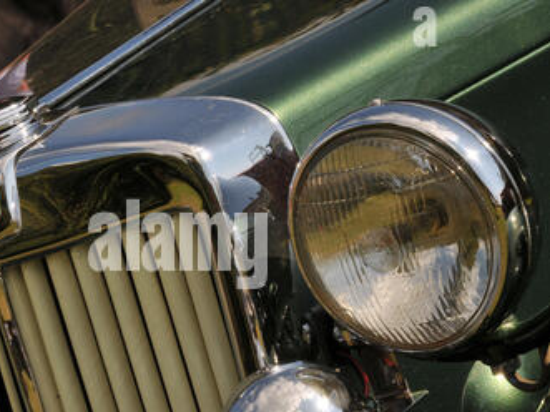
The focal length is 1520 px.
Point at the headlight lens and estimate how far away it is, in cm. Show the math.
Location: (399, 231)
Edge pixels: (349, 118), (452, 344)
Size in pixels = √((452 − 349)² + (344 − 118)²) = 248 px
Real size ≈ 18.0 cm
Distance from the camera = focal length × real size / size in pixels = 1520 × 18.0 / 248 = 110.3 cm
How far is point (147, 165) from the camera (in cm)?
122.6
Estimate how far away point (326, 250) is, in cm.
113.0
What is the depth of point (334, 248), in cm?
112.6
